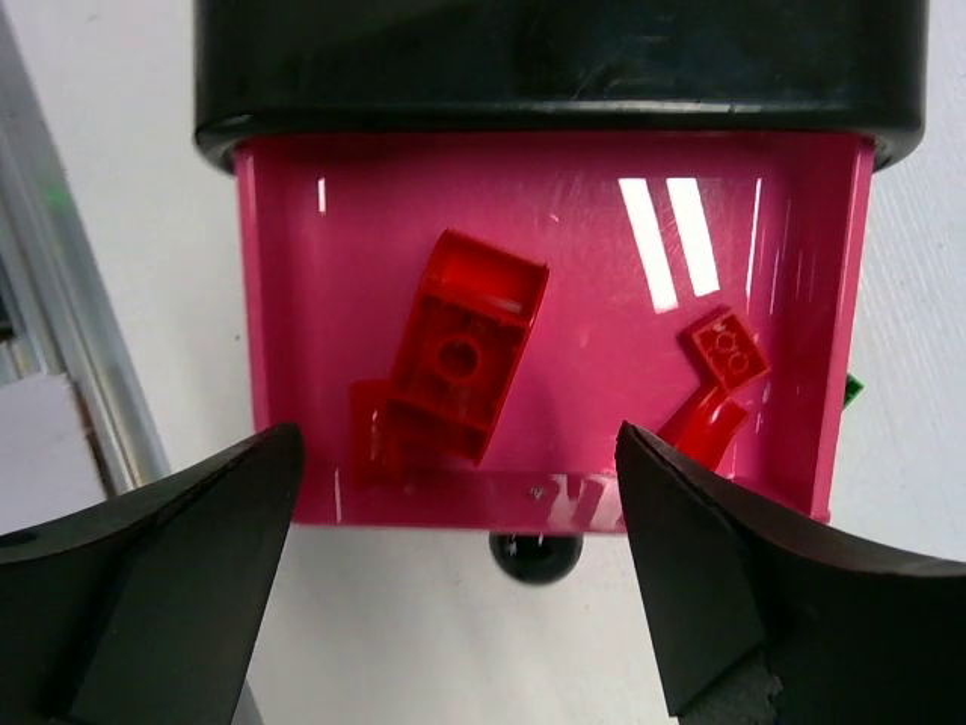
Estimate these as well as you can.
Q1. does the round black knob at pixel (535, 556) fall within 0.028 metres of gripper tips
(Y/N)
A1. N.

